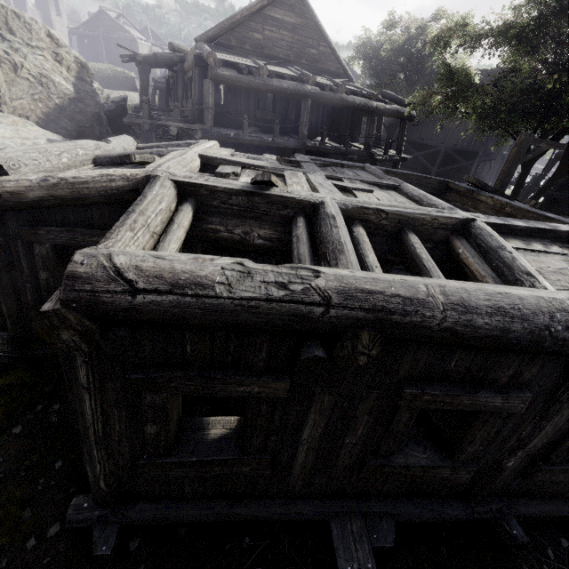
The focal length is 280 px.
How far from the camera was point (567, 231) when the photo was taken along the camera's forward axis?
4.30 m

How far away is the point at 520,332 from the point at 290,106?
52.2ft

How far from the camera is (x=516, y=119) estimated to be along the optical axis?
1245cm

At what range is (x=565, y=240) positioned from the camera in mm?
4367

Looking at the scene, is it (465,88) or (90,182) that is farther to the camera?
(465,88)

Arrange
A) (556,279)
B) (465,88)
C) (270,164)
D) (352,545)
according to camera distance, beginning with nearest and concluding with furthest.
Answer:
(352,545) → (556,279) → (270,164) → (465,88)

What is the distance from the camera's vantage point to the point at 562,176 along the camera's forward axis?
13.4 metres

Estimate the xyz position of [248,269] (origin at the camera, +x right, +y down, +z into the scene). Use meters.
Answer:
(-0.29, -0.12, 2.26)

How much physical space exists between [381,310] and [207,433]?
7.63 feet

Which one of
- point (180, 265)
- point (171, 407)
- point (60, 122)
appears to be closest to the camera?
point (180, 265)

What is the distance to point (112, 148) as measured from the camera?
20.7ft

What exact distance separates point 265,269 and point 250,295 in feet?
1.10

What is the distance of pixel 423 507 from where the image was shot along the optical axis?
3.62 m

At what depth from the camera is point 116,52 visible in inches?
1805

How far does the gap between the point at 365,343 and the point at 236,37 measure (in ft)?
53.6

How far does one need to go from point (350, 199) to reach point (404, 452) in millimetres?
3266

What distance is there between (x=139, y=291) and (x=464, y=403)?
299 centimetres

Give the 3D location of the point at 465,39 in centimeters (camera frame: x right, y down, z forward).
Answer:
(835, -1131, 1313)

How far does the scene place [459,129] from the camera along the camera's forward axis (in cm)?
2555

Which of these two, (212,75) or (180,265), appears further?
(212,75)

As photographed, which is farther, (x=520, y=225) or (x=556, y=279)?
(x=520, y=225)

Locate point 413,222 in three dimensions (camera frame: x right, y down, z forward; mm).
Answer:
(1868, -893, 4109)

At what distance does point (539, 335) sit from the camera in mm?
2379
